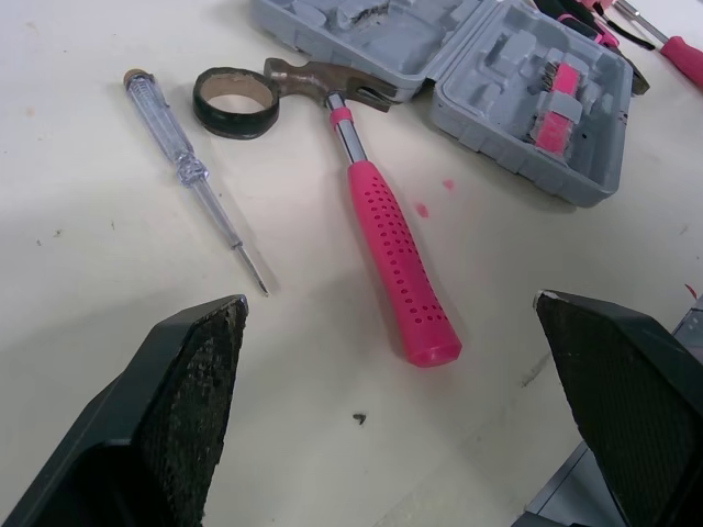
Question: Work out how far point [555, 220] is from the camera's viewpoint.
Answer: 22.6cm.

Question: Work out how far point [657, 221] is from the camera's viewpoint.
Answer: 25.7cm.

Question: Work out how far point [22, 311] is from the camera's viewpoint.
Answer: 12.8cm.

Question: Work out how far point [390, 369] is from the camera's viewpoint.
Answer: 15.5cm.

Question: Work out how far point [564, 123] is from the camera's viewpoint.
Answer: 26.6cm.

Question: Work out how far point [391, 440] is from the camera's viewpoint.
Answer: 14.3cm.

